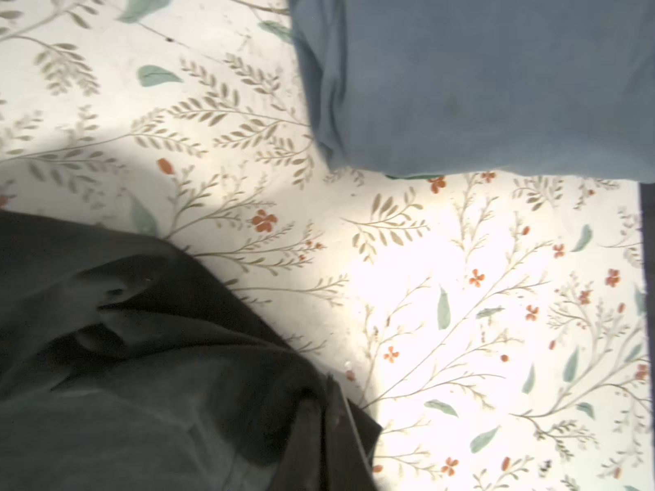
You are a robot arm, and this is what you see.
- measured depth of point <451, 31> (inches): 5.3
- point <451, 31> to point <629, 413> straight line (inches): 14.1
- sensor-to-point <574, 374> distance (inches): 9.7
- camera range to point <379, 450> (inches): 8.1
